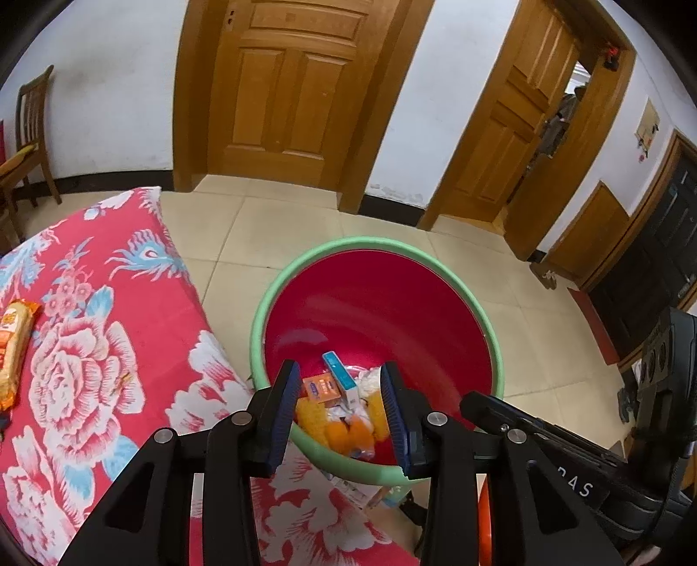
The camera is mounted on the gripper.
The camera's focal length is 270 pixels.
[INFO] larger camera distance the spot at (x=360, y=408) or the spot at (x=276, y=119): The spot at (x=276, y=119)
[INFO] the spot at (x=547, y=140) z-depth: 1332 mm
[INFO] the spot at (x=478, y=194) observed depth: 1600 mm
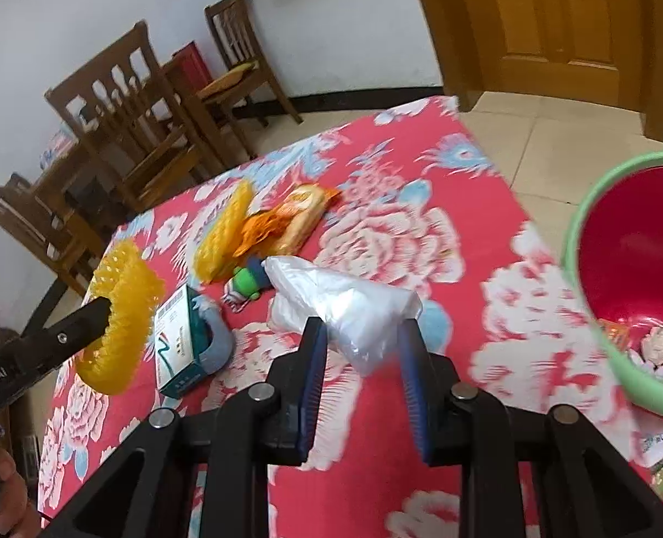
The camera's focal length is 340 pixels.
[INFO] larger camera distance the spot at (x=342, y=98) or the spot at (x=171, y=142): The spot at (x=342, y=98)
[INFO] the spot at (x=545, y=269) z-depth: 181 mm
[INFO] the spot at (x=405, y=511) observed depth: 135 mm
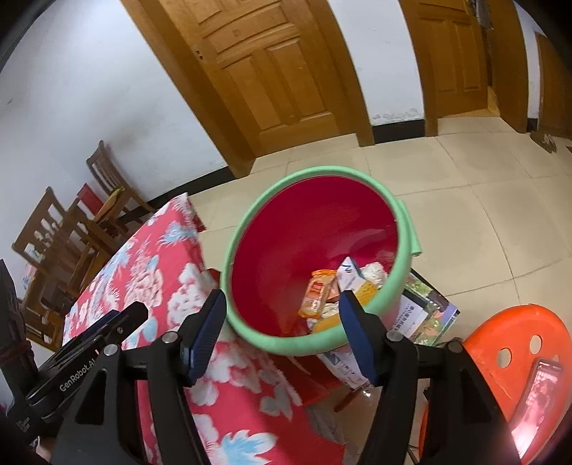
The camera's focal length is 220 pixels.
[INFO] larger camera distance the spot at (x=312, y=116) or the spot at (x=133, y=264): The spot at (x=312, y=116)
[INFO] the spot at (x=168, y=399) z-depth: 44 mm
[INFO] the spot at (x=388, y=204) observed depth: 227 mm
